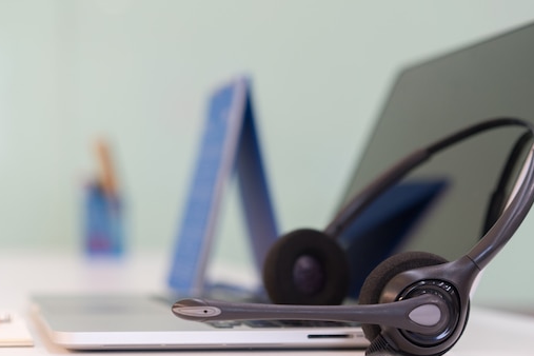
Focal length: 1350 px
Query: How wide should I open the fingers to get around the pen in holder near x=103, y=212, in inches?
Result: Around 2.0 inches, I'd say.
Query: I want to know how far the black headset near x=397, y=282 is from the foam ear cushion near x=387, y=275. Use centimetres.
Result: They're about 1.7 centimetres apart.
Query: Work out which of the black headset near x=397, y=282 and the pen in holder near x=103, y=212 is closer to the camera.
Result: That would be the black headset.
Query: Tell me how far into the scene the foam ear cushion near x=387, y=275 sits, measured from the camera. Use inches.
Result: Approximately 25.4 inches.
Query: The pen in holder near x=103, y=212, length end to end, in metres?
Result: About 0.149 metres, I think.
